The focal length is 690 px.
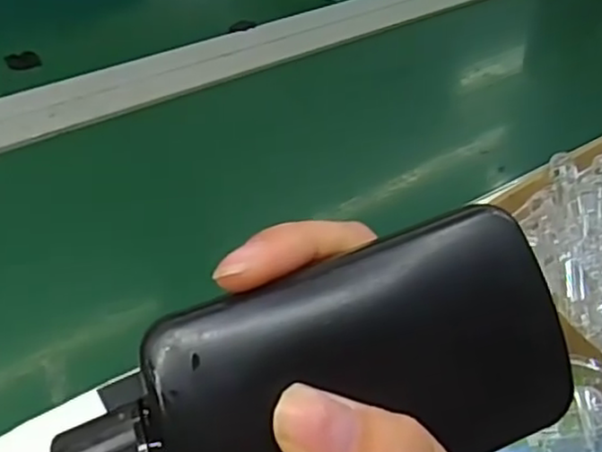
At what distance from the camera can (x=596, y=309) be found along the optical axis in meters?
0.520

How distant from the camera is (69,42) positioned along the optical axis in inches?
35.65

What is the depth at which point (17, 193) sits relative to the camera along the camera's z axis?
3.101 feet

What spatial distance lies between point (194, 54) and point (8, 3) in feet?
0.957

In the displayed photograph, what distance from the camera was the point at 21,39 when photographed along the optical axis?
2.944 ft

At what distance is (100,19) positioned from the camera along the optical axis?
946 mm

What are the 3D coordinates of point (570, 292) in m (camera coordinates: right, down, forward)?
(0.214, 0.053, 0.532)

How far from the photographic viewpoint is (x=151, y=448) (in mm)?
142

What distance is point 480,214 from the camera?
15.5 centimetres

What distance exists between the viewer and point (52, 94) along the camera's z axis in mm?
759

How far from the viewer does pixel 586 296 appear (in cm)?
52.8

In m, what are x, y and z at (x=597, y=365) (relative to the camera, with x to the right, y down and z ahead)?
(0.210, 0.098, 0.475)

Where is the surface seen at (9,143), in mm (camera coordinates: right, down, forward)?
(-292, -86, 722)
